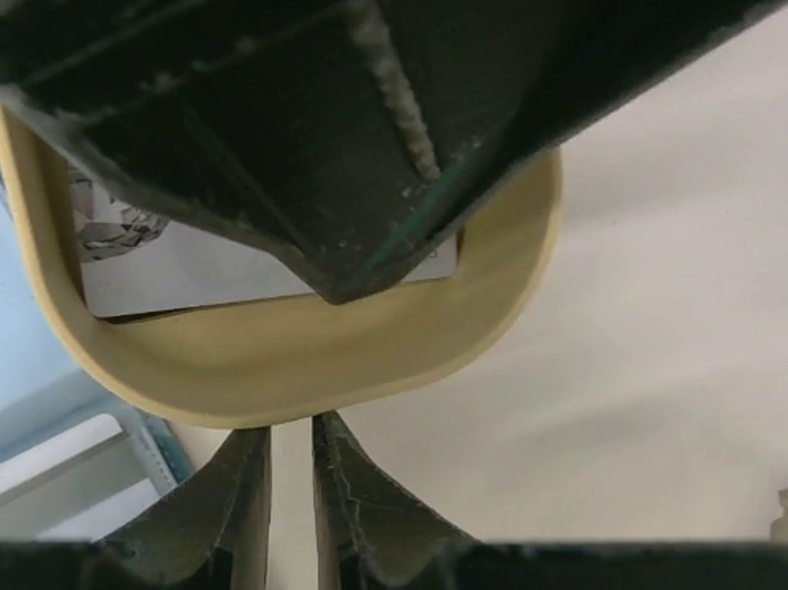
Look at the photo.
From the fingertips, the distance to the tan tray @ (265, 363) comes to 1.3 cm.
